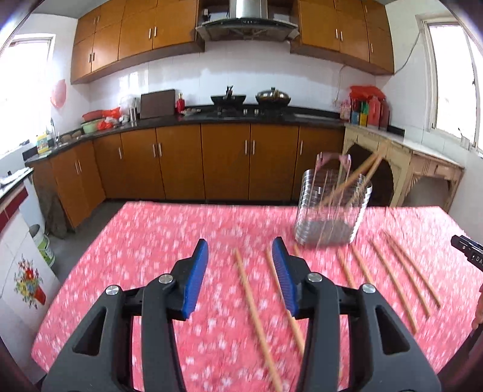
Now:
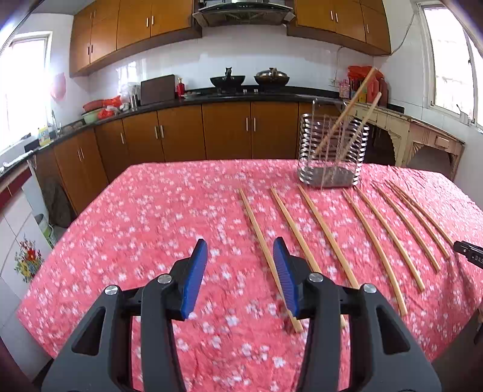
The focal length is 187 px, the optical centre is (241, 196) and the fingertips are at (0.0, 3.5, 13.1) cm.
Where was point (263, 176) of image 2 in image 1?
[260, 231]
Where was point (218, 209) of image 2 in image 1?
[214, 273]
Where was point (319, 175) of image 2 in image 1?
[316, 233]
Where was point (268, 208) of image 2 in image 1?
[262, 274]
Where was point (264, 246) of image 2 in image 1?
[256, 318]
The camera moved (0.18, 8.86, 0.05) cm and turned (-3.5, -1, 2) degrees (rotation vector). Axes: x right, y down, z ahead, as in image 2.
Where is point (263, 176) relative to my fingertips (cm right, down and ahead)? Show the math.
Match in image 1: (260, 231)
Lens distortion: small
Corrected for the turn = (260, 231) rotated by (3.5, 1, -2) degrees = (264, 219)
Parallax in y = 219 - 176 = 43 px
Pixels from centre = 219 - 196 = 23 px
Depth = (focal length · move down - pixels from centre · move ahead) / parallax = (187 · 8.86 - 23 · 0.05) / 43 = (1656.82 - 1.15) / 43 = 1655.67 / 43 = 38.5 cm
Right of the camera ≈ 4.7 cm
Down from the camera ≈ -4.1 cm
Offset = (right, down, depth) - fingertips = (4.7, -4.1, 38.5) - (0.0, 3.5, 13.1) = (4.7, -7.6, 25.4) cm
Between the fingers? no
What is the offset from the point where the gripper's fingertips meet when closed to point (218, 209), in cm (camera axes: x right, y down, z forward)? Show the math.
Match in image 1: (214, 273)
Lens distortion: too large to triangulate
Depth by eye ≈ 28.8 cm
Right of the camera = (x - centre x) · depth / focal length = (218 - 241) · 28.8 / 187 = -3.5 cm
Down from the camera = (y - centre y) · depth / focal length = (209 - 196) · 28.8 / 187 = 2.0 cm
Offset = (right, down, depth) - fingertips = (-3.5, 2.0, 28.8) - (0.0, 3.5, 13.1) = (-3.5, -1.5, 15.7) cm
Between the fingers? no
